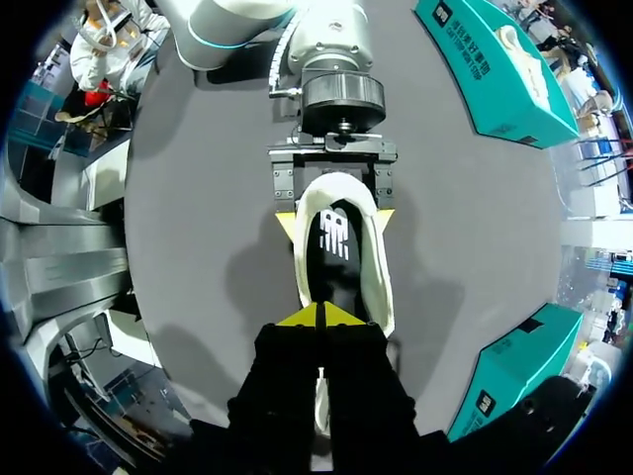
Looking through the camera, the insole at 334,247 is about 8.3 inches away.
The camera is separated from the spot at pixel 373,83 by 4.9 inches.
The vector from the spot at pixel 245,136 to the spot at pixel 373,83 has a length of 7.4 inches.
